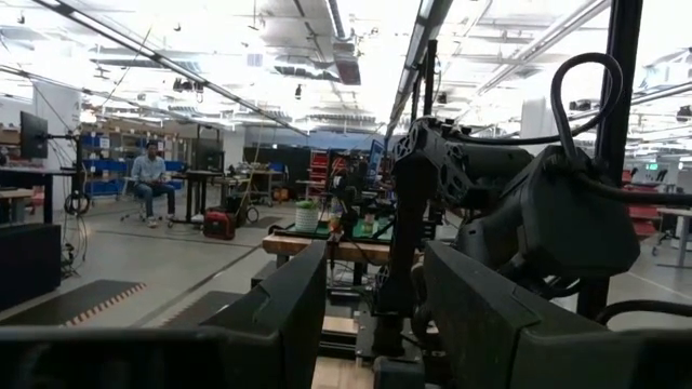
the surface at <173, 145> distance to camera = 607.5 cm
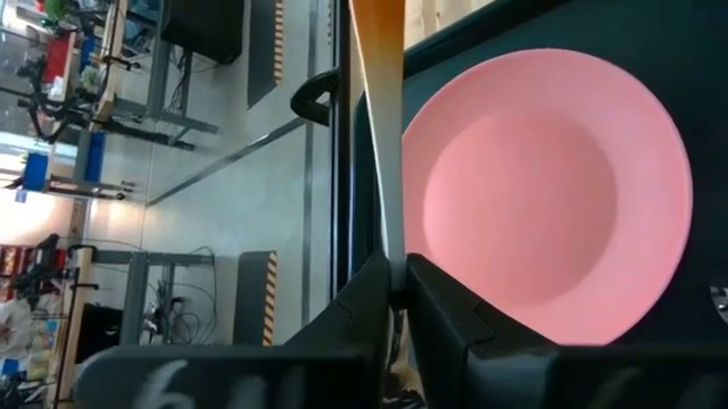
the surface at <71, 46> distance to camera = 330.3 cm
